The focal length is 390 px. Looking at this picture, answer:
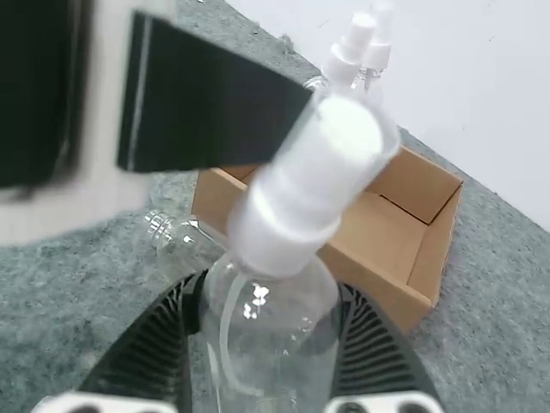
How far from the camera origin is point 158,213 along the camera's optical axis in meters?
0.267

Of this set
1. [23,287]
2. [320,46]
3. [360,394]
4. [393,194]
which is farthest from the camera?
[320,46]

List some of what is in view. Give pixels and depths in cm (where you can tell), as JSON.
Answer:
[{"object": "clear bottle", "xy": [259, 345]}, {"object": "uncapped bottle", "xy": [173, 237], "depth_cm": 25.6}]

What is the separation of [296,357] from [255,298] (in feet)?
0.068

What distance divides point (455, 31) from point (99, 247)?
1.324 ft

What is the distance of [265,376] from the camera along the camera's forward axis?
0.113 meters

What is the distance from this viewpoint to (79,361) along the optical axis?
0.627 feet

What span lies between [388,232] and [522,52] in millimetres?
225

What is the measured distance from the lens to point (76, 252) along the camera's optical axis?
231 mm

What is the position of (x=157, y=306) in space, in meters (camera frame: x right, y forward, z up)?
(-0.031, 0.106, -0.027)

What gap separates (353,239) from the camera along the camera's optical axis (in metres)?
0.330

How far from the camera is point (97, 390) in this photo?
80 millimetres

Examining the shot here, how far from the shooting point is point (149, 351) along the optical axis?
91 mm

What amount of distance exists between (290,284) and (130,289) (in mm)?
148

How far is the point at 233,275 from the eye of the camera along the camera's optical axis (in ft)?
0.357

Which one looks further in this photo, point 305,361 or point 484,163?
point 484,163

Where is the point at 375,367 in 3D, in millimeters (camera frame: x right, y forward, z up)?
(23, 87, -36)

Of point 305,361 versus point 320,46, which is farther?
point 320,46
